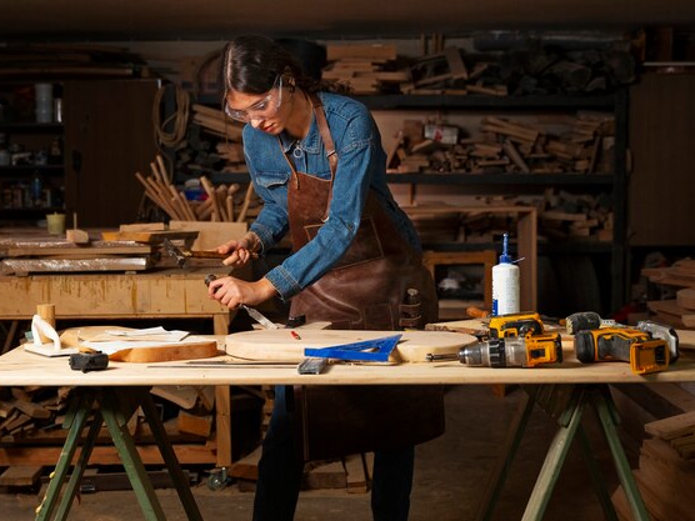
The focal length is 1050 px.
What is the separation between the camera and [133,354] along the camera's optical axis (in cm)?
286

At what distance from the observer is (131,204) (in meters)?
8.81

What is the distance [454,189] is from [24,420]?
16.3ft

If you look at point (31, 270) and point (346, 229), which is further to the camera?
point (31, 270)

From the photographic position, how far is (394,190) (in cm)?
907

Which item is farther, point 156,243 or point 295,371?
point 156,243

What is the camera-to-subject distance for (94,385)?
2.72 m

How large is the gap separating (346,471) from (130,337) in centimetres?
206

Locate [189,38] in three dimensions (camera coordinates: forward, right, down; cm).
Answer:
(920, -139, -195)

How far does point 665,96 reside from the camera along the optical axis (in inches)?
338

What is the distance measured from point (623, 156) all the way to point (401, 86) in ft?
6.20

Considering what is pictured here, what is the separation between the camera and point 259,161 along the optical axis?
3522 millimetres

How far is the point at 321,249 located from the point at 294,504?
810 mm

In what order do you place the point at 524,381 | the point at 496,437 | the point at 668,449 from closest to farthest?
the point at 524,381 < the point at 668,449 < the point at 496,437

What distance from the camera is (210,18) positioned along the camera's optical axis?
8.37m

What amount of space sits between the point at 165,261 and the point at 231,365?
7.85ft

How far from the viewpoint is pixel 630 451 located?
5.50 meters

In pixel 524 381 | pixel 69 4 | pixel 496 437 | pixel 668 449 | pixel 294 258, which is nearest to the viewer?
pixel 524 381

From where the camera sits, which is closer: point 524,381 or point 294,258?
point 524,381

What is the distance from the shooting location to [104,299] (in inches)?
184

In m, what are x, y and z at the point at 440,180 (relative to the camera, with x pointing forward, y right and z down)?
(8.42, 0.75, -0.64)

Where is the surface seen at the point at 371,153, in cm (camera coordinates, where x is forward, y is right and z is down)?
(321, 7, -33)

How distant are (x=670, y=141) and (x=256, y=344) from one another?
6602 mm
